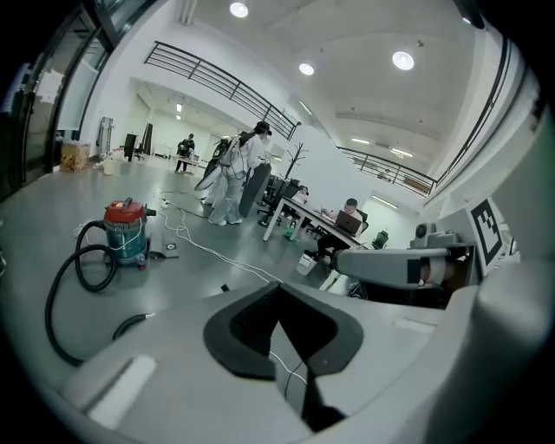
nearest pick (the surface at x=236, y=157, the surface at x=293, y=245)	The surface at x=236, y=157.
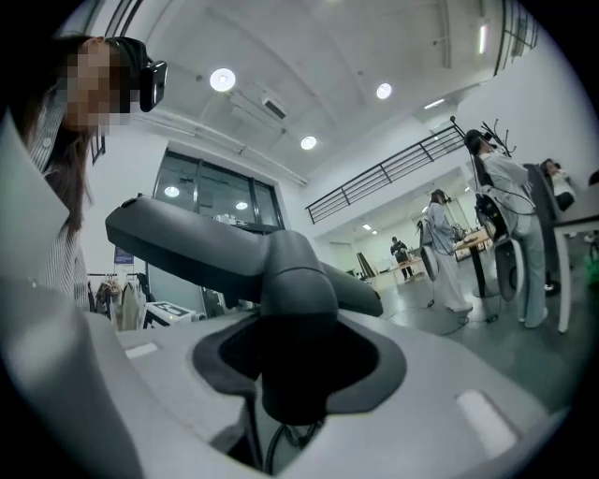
nearest pick (the surface at x=368, y=133, the surface at x=298, y=172)	The surface at x=368, y=133.
